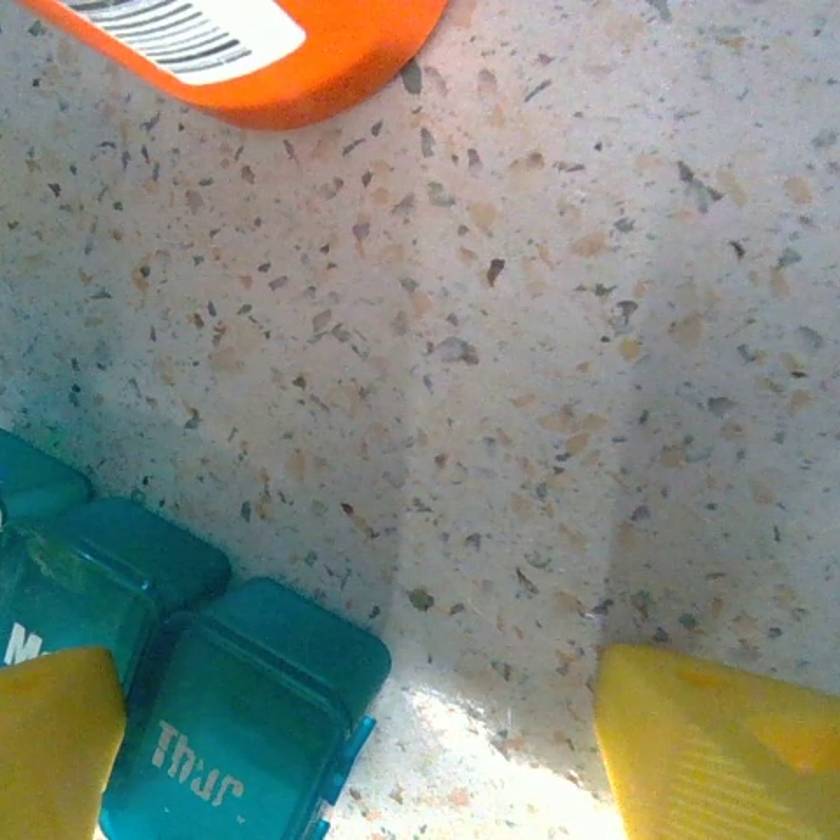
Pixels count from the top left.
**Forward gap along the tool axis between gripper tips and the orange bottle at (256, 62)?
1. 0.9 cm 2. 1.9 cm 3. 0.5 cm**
2

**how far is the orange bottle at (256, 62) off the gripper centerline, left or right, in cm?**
1.2 cm to the left

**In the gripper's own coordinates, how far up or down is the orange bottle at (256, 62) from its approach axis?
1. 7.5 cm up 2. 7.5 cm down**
1

